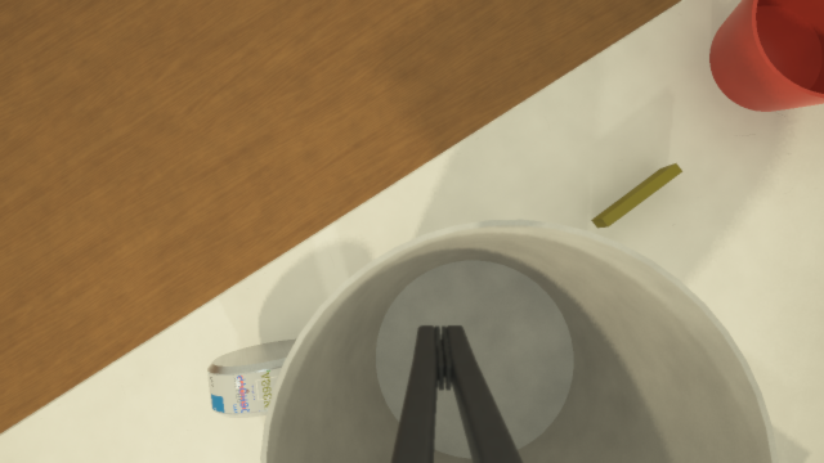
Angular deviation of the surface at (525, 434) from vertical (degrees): 90
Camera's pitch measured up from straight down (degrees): 3
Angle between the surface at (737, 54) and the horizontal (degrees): 80
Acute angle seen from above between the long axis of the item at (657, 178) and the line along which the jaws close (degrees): 36
